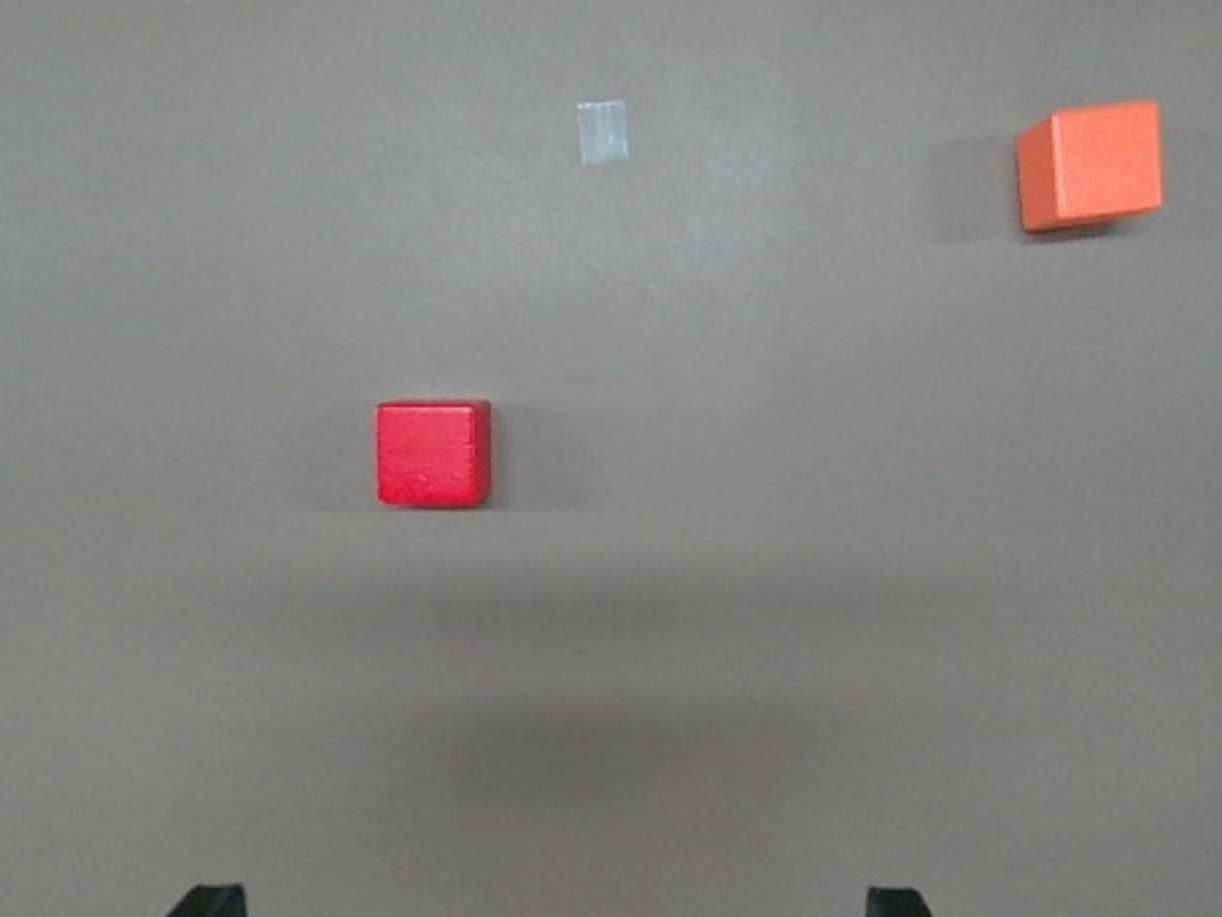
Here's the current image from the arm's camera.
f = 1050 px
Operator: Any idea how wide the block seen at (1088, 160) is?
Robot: 0.065 metres.
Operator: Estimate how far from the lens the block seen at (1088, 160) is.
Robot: 0.482 metres.
